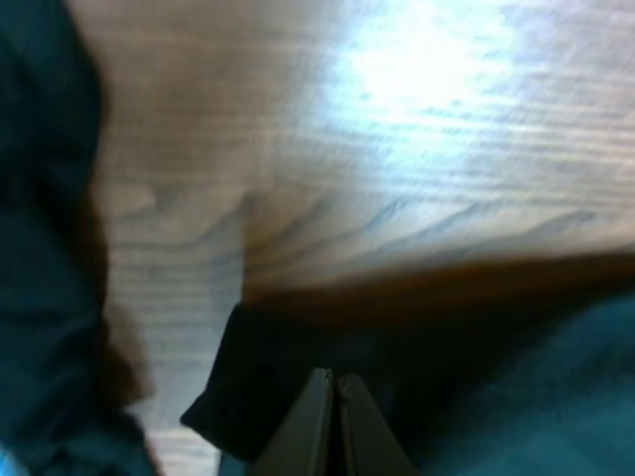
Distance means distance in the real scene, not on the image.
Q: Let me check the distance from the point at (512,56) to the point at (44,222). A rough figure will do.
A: 18 cm.
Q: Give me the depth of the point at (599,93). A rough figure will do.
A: 17 cm.
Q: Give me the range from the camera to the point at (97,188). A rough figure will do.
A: 17 cm.
